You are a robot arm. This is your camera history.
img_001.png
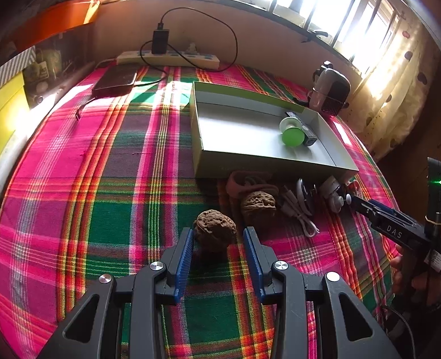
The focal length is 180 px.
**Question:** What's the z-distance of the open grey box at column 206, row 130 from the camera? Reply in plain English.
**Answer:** About 20.9 centimeters from the camera.

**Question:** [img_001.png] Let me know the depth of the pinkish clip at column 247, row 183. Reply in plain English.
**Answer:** I'd say 15.5 centimeters.

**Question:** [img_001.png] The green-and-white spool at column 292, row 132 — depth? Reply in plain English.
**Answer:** The camera is 22.0 centimeters from the green-and-white spool at column 292, row 132.

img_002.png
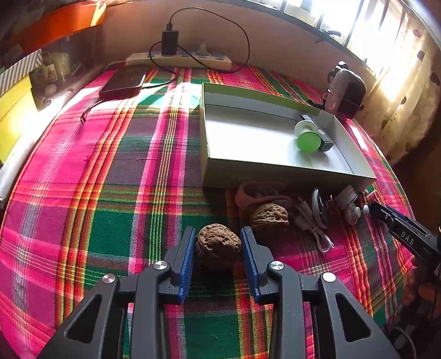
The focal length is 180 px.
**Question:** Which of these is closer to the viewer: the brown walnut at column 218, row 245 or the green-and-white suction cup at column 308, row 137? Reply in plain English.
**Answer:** The closer one is the brown walnut.

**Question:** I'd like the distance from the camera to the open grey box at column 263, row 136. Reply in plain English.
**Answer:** 21.7 centimeters from the camera.

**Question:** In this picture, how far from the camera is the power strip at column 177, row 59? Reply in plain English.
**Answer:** That's 32.9 centimeters.

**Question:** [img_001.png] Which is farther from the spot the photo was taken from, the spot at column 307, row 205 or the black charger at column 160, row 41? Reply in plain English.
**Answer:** The black charger at column 160, row 41 is more distant.

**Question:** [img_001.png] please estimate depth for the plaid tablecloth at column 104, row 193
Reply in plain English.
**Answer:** That's 13.0 centimeters.

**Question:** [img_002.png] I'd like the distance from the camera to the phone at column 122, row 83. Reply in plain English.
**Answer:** Roughly 23.1 centimeters.

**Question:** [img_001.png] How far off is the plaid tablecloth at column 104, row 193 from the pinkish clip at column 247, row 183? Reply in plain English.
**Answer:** ~13.0 centimeters

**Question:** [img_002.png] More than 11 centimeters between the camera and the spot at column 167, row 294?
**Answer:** nope

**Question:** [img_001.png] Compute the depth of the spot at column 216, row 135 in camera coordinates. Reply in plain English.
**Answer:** 20.9 centimeters, roughly.

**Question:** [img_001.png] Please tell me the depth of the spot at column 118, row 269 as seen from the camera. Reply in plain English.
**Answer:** 9.9 centimeters, roughly.

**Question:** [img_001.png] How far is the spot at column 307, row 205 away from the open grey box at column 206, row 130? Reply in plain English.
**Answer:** It comes to 14.3 centimeters.

